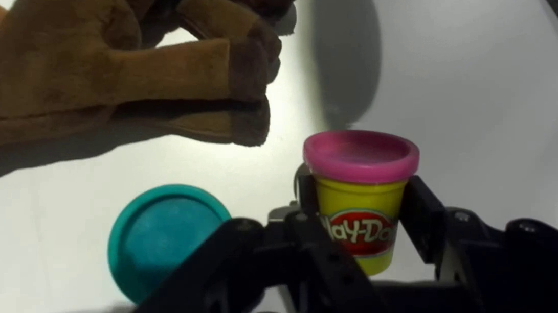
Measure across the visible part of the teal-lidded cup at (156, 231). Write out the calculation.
Physical span ~ 4.8 cm
Endpoints: (111, 275), (202, 189)
Span in pixels = sqrt((202 - 111)**2 + (275 - 189)**2) = 125 px
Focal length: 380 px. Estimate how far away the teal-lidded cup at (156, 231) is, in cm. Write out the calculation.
Depth = focal length * physical span / span in pixels = 380 * 4.8 / 125 = 14.6 cm
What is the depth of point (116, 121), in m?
0.19
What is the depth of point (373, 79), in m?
0.23
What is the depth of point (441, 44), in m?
0.23
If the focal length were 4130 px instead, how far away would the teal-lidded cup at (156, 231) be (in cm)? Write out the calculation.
Depth = focal length * physical span / span in pixels = 4130 * 4.8 / 125 = 158.6 cm
